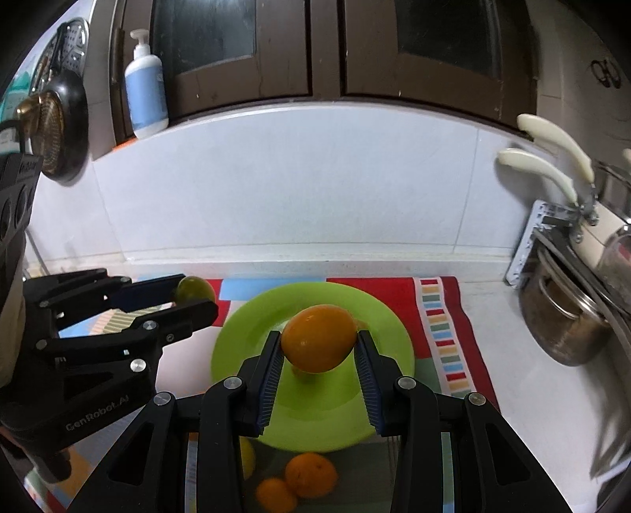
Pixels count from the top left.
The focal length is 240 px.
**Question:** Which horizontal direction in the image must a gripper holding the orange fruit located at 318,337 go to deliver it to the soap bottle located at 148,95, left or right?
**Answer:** left

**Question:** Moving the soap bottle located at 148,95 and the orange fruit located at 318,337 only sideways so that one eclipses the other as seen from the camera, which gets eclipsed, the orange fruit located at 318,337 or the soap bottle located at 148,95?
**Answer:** the soap bottle

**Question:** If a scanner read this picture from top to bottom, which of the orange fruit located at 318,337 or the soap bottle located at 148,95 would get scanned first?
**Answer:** the soap bottle

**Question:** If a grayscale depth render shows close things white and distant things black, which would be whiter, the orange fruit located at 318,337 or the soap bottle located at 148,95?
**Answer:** the orange fruit

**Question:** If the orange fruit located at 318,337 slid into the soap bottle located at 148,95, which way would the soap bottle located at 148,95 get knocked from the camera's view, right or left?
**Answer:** left

